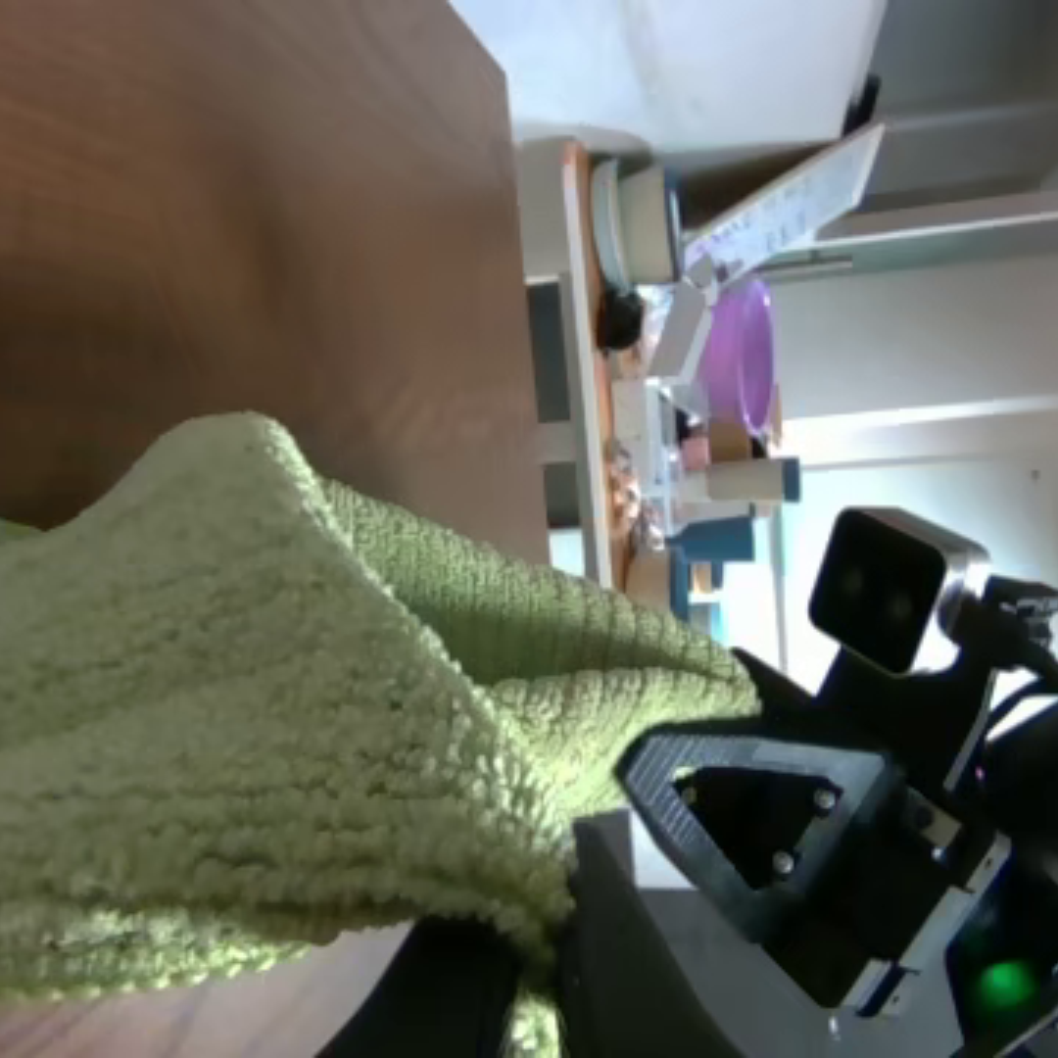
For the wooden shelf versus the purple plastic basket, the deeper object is the purple plastic basket.
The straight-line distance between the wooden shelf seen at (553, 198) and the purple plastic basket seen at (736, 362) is 665 mm.
